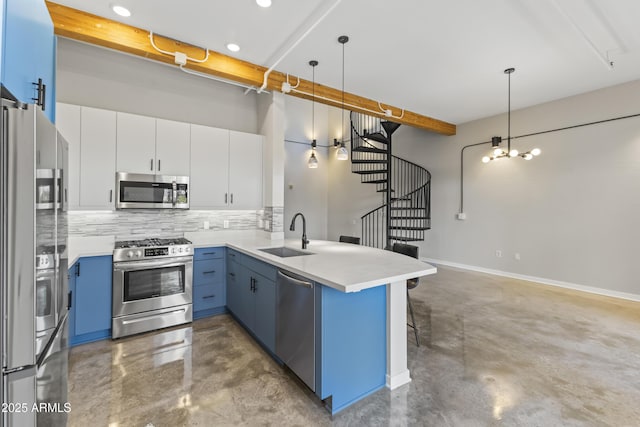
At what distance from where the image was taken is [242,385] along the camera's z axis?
213 cm

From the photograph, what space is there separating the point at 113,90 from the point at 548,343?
18.6 ft

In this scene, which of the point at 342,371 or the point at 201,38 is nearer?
the point at 342,371

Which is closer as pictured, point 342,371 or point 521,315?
point 342,371

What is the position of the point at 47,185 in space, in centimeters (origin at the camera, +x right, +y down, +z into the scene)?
(-115, -12, 122)

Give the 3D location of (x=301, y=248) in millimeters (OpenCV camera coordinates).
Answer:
(-200, 379, 3117)

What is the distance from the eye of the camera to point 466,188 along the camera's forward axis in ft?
19.8

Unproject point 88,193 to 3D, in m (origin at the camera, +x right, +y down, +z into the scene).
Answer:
(-2.52, -0.22, 3.13)

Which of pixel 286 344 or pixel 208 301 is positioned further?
pixel 208 301

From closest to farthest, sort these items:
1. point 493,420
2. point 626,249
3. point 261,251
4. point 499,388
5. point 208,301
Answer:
point 493,420
point 499,388
point 261,251
point 208,301
point 626,249

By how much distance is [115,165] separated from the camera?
3.26 m

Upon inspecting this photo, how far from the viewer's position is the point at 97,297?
9.21 feet

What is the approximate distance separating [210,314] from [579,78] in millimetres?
5903

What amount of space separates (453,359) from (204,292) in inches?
106

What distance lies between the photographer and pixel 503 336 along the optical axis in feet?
9.75

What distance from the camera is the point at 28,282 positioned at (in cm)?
104

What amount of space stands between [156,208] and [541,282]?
20.5 feet

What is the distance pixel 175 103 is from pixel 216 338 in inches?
124

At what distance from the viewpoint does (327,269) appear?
202 centimetres

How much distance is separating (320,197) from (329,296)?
6.90 m

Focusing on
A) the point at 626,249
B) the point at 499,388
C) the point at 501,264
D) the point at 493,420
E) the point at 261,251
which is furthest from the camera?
the point at 501,264

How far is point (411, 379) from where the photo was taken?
2.20 m

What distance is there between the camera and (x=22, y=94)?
1.33 m
